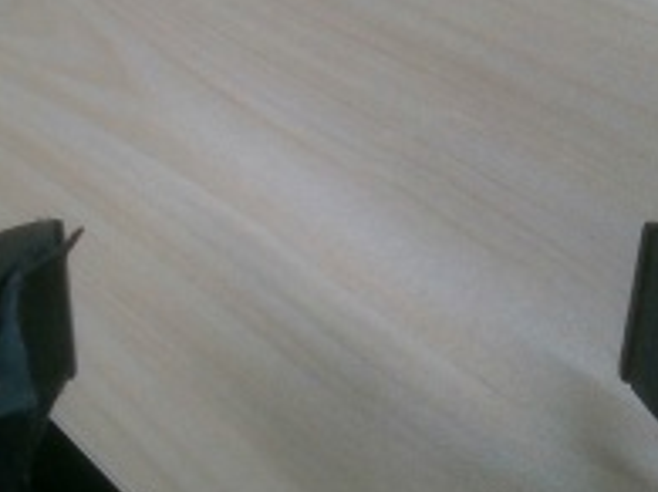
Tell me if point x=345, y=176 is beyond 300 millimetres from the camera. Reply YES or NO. NO
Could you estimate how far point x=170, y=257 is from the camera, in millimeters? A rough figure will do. 145
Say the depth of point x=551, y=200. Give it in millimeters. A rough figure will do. 136
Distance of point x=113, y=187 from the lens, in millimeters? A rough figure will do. 155
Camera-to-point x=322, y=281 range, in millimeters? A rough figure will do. 137
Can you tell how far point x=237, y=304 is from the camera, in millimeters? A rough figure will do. 138
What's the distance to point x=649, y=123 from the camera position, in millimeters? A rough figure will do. 140
